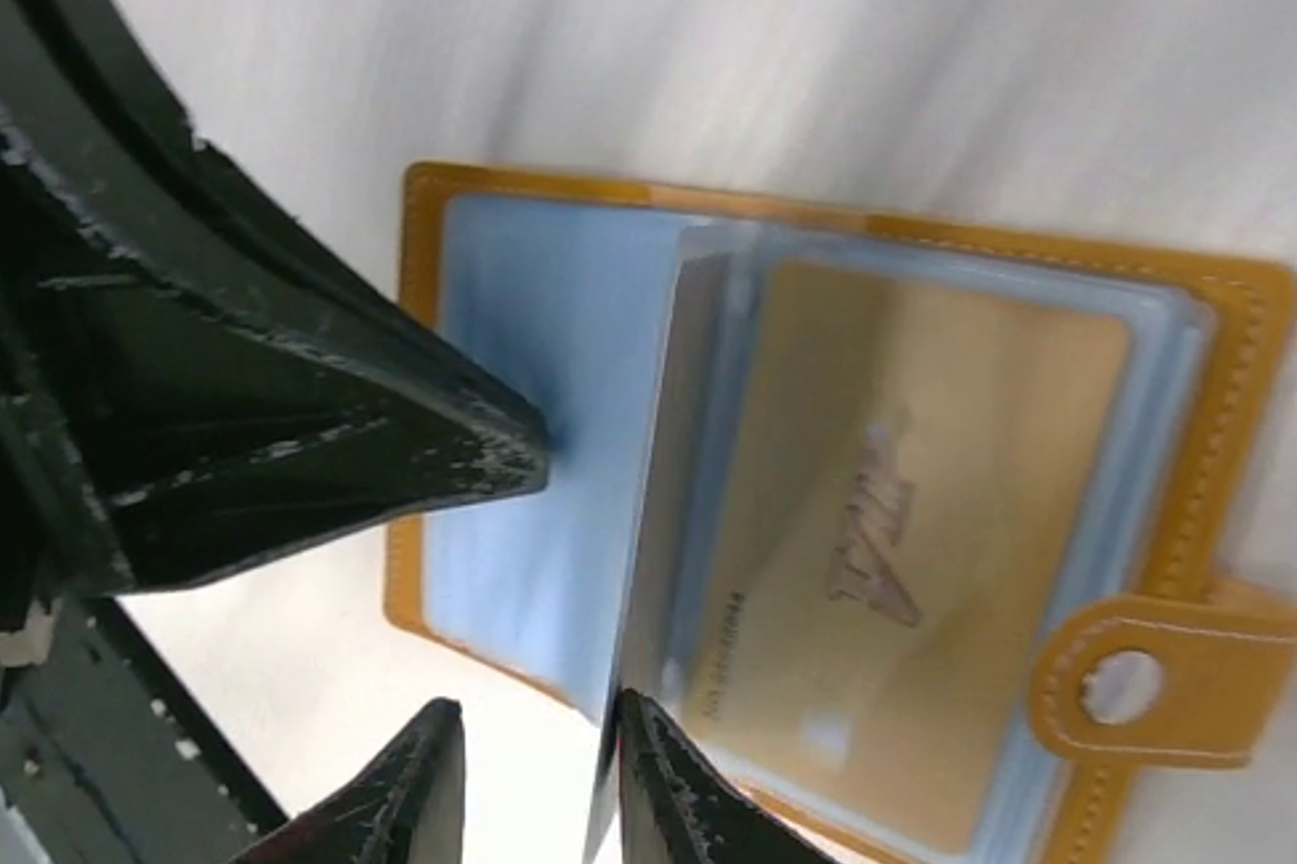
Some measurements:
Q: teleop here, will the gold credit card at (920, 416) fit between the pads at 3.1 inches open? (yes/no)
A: Yes
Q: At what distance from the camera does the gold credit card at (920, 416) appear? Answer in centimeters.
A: 15.6 centimeters from the camera.
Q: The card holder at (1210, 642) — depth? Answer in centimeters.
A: The card holder at (1210, 642) sits about 11.9 centimeters away.
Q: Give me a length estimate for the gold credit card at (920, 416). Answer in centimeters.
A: That's around 8.6 centimeters.
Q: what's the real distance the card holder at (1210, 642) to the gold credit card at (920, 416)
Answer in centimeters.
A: About 5.3 centimeters.
